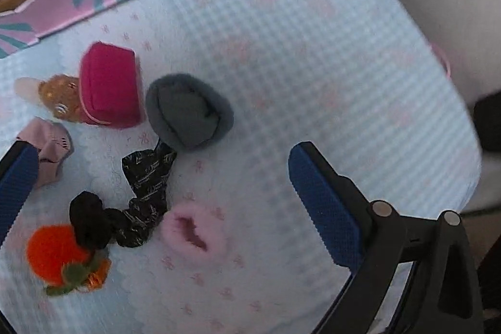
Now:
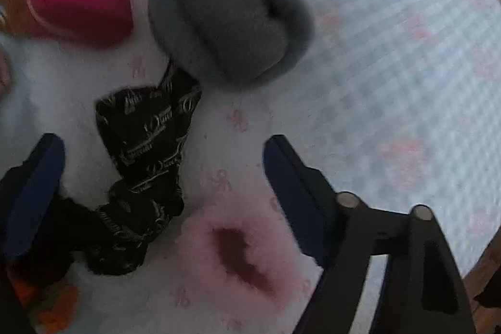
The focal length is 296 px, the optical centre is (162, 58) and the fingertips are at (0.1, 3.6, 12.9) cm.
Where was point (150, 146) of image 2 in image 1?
[148, 179]
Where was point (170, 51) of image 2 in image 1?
[158, 134]
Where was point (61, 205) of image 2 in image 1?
[105, 211]
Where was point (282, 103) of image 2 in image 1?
[225, 155]
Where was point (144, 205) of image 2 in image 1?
[146, 207]
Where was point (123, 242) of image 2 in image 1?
[135, 226]
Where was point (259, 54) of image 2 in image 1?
[200, 135]
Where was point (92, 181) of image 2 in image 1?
[122, 198]
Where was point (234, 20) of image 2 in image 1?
[187, 119]
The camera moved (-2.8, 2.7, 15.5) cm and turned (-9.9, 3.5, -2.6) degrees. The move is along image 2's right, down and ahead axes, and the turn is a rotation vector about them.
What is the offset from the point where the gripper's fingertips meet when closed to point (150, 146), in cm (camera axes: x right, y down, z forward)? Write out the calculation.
In image 1: (148, 179)
Lens distortion: too large to triangulate
Depth: about 13.4 cm
Right of the camera = (x - centre x) * depth / focal length = (150 - 162) * 13.4 / 296 = -0.5 cm
Down from the camera = (y - centre y) * depth / focal length = (146 - 58) * 13.4 / 296 = 4.0 cm
Offset = (right, down, depth) - fingertips = (-0.5, 4.0, 13.4) - (0.1, 3.6, 12.9) = (-0.6, 0.4, 0.5) cm
If I closed now, would that point be between the fingertips? yes
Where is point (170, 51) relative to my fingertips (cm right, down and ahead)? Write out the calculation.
In image 1: (158, 134)
Lens distortion: small
With the camera's turn undone = (158, 134) rotated by (9.9, -3.5, 2.6) degrees = (138, 81)
Shift in x = 138 - 170 = -32 px
Pixels from centre = 138 - 162 = -24 px
Depth = (focal length * move right - pixels from centre * move ahead) / shift = (296 * (-2.8) - (-24) * 15.5) / (-32) = (-828.8 - (-372)) / (-32) = -456.8 / (-32) = 14.3 cm
Right of the camera = (x - centre x) * depth / focal length = (170 - 162) * 14.3 / 296 = 0.4 cm
Down from the camera = (y - centre y) * depth / focal length = (51 - 58) * 14.3 / 296 = -0.3 cm
Offset = (right, down, depth) - fingertips = (0.4, -0.3, 14.3) - (0.1, 3.6, 12.9) = (0.3, -3.9, 1.4) cm
If I closed now, would that point be between the fingertips? no
